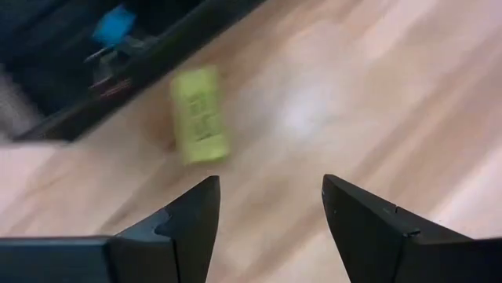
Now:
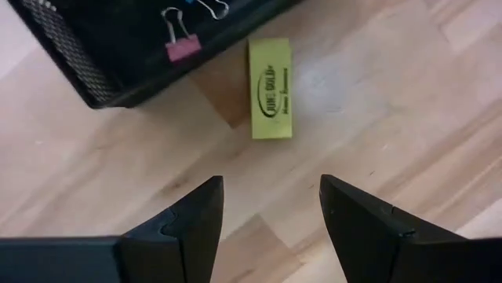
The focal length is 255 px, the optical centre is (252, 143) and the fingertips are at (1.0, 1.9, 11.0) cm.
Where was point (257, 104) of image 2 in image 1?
[187, 129]
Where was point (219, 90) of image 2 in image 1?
[150, 121]
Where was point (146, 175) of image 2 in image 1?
[90, 208]
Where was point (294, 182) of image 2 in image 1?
[242, 201]
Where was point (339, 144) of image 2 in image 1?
[276, 159]
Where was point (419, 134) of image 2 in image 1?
[354, 142]
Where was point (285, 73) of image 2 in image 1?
[210, 98]
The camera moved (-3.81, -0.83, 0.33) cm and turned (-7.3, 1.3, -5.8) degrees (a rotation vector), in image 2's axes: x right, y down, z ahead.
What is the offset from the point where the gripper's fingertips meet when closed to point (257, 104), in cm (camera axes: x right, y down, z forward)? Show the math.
Match in image 1: (187, 129)
Lens distortion: small
With the camera's turn undone = (187, 129) rotated by (7.3, -1.3, 5.8) degrees = (183, 89)
Shift in x = 183 − 257 = -74 px
Pixels from centre = 183 − 252 = -69 px
Depth = (focal length × move right − pixels from centre × move ahead) / shift = (255 × (-3.81) − (-69) × 0.33) / (-74) = (-971.55 − (-22.77)) / (-74) = -948.78 / (-74) = 12.8 cm
Right of the camera = (x − centre x) × depth / focal length = (257 − 252) × 12.8 / 255 = 0.3 cm
Down from the camera = (y − centre y) × depth / focal length = (104 − 143) × 12.8 / 255 = -2.0 cm
From the fingertips = (right, down, depth) − fingertips = (0.3, -2.0, 12.8) − (1.0, 1.9, 11.0) = (-0.7, -3.9, 1.8) cm
Between the fingers? no
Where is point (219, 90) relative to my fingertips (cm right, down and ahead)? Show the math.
Match in image 1: (150, 121)
Lens distortion: small
With the camera's turn undone = (150, 121) rotated by (7.3, -1.3, 5.8) degrees = (145, 76)
Shift in x = 145 − 219 = -74 px
Pixels from centre = 145 − 252 = -107 px
Depth = (focal length × move right − pixels from centre × move ahead) / shift = (255 × (-3.81) − (-107) × 0.33) / (-74) = (-971.55 − (-35.31)) / (-74) = -936.24 / (-74) = 12.7 cm
Right of the camera = (x − centre x) × depth / focal length = (219 − 252) × 12.7 / 255 = -1.6 cm
Down from the camera = (y − centre y) × depth / focal length = (90 − 143) × 12.7 / 255 = -2.6 cm
From the fingertips = (right, down, depth) − fingertips = (-1.6, -2.6, 12.7) − (1.0, 1.9, 11.0) = (-2.6, -4.5, 1.7) cm
Between the fingers? no
